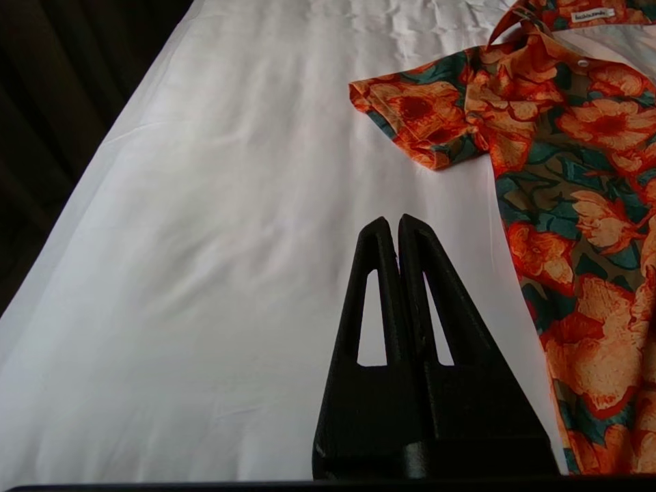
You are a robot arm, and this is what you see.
**Estimate the true distance between the spot at (x=593, y=363) and the spot at (x=643, y=367). A rough figure will do.**
34 mm.

**How far back from the lens is the spot at (x=643, y=367)? A rough figure will do.**
279 mm.

**How far is it from the spot at (x=180, y=333) over to the spot at (x=123, y=366)? A rough figure will do.**
38 mm.

**The spot at (x=123, y=366) vs the spot at (x=132, y=135), which is nearer the lens?**
The spot at (x=123, y=366).

**What distance separates the spot at (x=467, y=262) from the spot at (x=132, y=135)? A rough figure will do.**
335 mm.

**Is the spot at (x=103, y=394) or is the spot at (x=467, y=262) the farther one from the camera?**
The spot at (x=467, y=262).

**At what distance from the camera does the spot at (x=180, y=333) appear? A rough figure will do.**
294 mm.

**The spot at (x=593, y=363) is less than 130 mm from camera, true?**
No.

